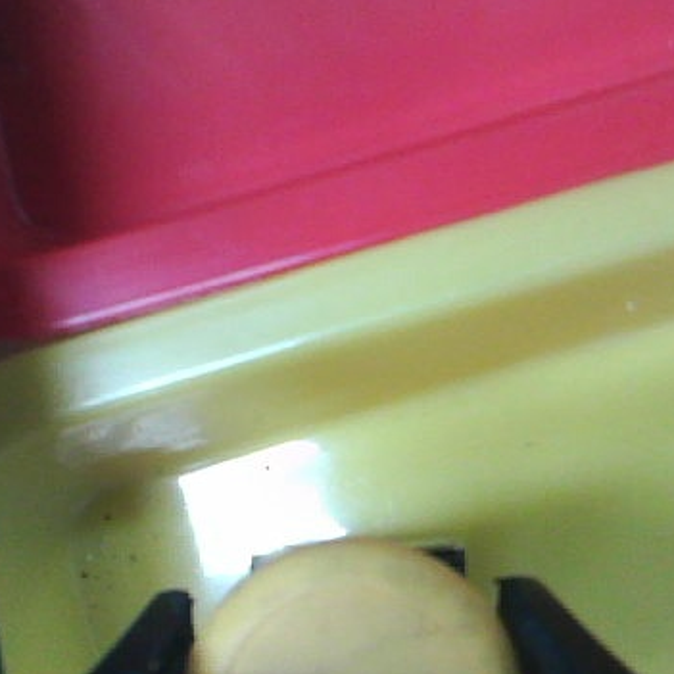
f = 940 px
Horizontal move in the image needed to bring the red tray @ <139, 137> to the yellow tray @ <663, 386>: right.
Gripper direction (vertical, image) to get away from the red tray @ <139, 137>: down.
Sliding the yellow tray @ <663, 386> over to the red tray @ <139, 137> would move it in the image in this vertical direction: up.
